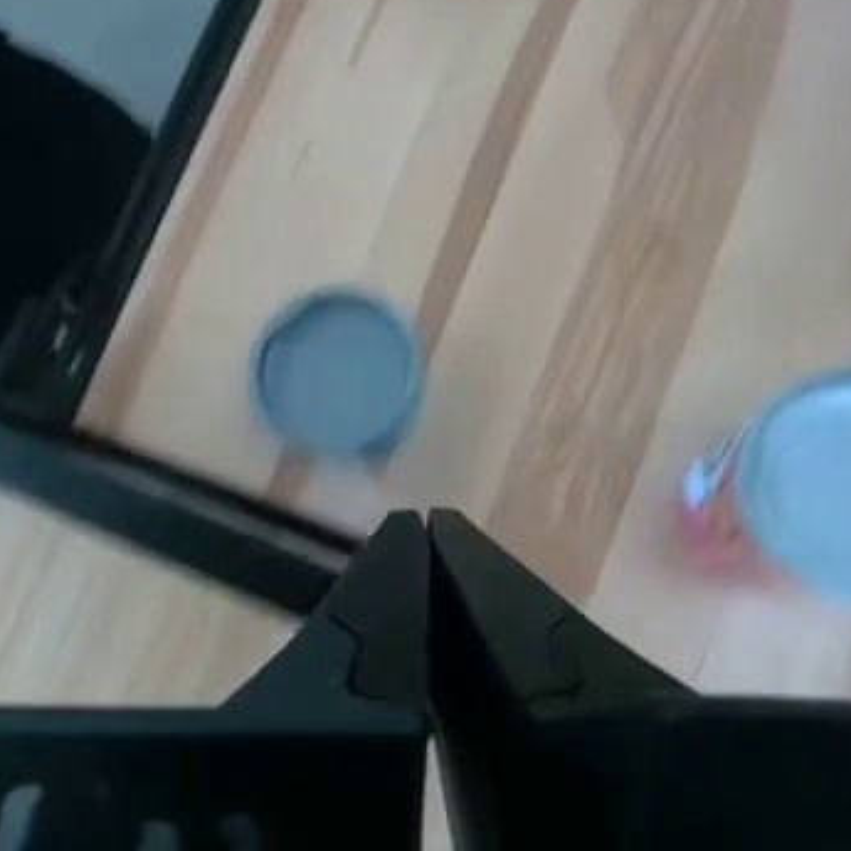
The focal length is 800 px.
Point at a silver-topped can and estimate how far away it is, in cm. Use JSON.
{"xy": [847, 497], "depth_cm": 20.8}
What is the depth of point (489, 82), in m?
0.340
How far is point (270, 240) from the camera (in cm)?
34.8
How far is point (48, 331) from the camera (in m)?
0.332
